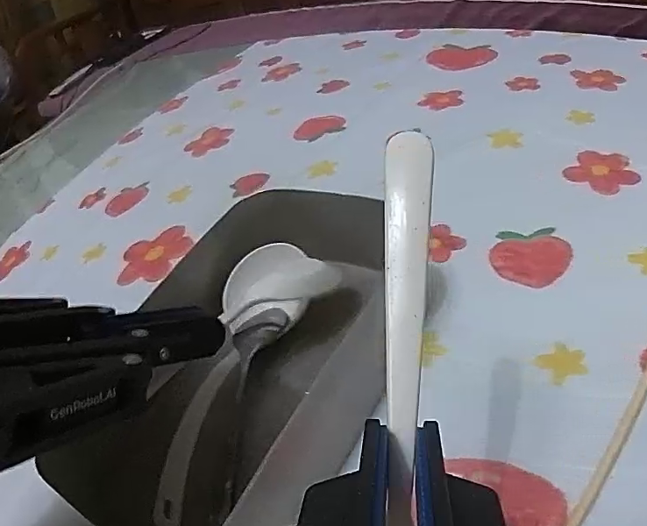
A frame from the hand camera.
> In the actual world, pixel (391,63) is how far from pixel (477,359) in cm?
Somewhere around 43.7 cm.
> Could you check which is nearer to the camera, pixel (477,359) or pixel (391,63)?
Pixel (477,359), I think.
> From the viewpoint of this shot, is pixel (359,283) under 59 cm away?
Yes.
> Pixel (158,491) is how far from the camera in cm?
24.6 cm or so.
> Which would the camera see as farther away: pixel (108,95) or pixel (551,376)?
I'd go with pixel (108,95).
> Under 20 cm from the camera, pixel (571,124)?
No.
